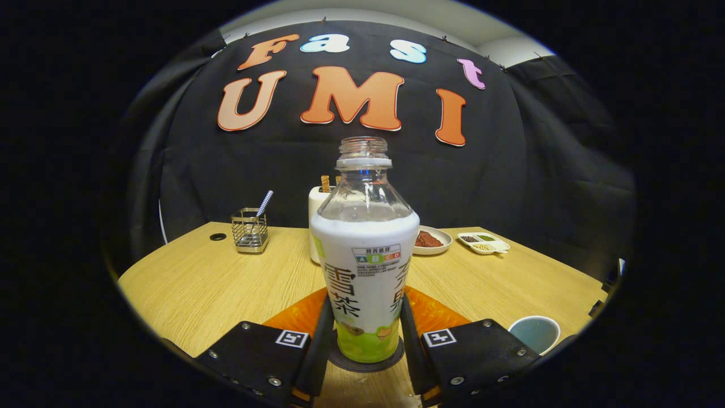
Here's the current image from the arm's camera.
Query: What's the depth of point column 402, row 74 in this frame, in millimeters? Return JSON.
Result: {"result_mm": 534}
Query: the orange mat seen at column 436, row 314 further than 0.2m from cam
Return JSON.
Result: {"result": false}
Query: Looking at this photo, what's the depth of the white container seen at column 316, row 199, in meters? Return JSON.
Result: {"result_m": 0.319}
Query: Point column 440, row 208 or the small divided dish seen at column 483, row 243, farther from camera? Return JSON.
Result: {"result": "point column 440, row 208"}
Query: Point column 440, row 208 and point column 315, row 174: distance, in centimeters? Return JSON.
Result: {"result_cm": 48.7}
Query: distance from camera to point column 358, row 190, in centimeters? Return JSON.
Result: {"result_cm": 8.8}
